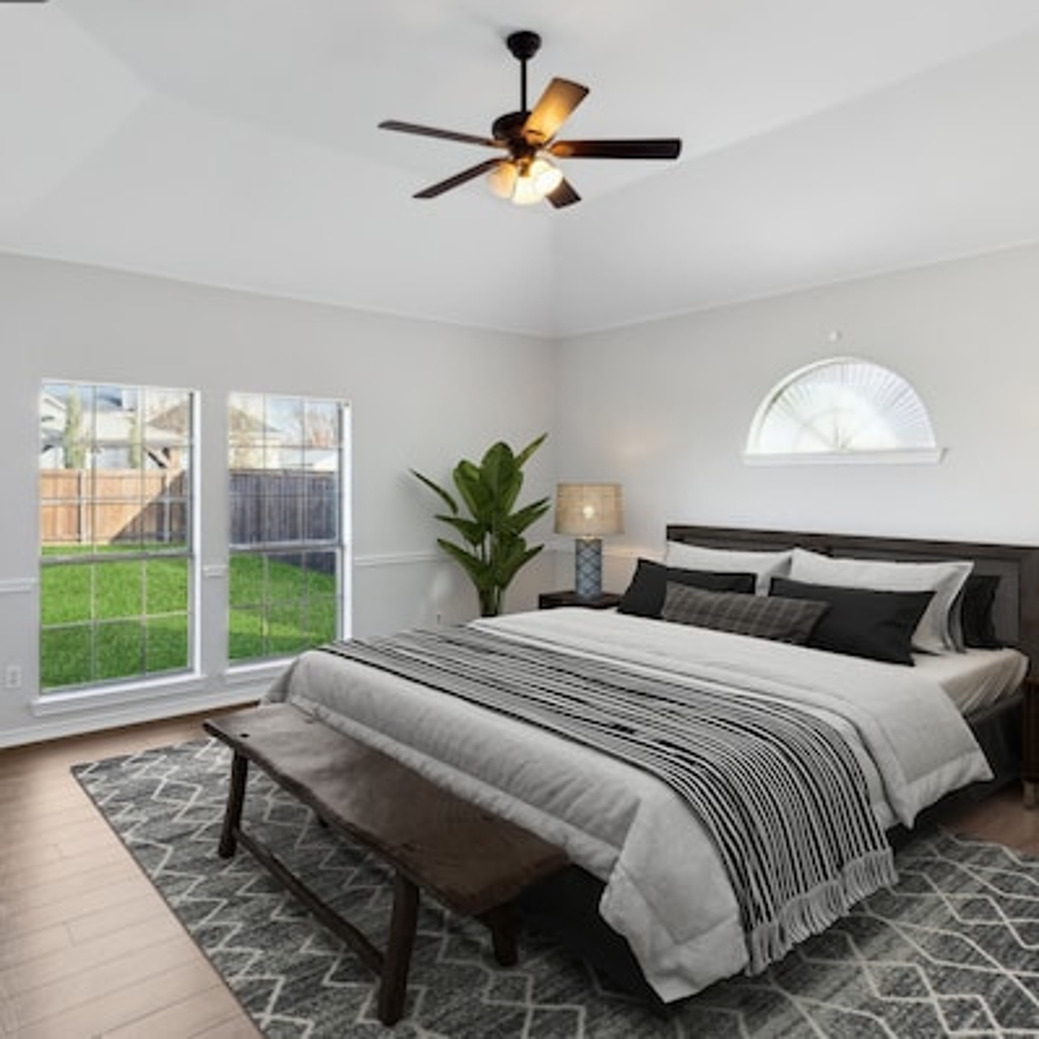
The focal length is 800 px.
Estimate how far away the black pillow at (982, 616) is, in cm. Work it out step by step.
Endpoints: (978, 573), (981, 649)
Actual size ≈ 37.9 cm
Size in pixels = √((981 - 978)² + (649 - 573)²) = 76 px
Distance from the camera = focal length × actual size / size in pixels = 800 × 37.9 / 76 = 398.9 cm
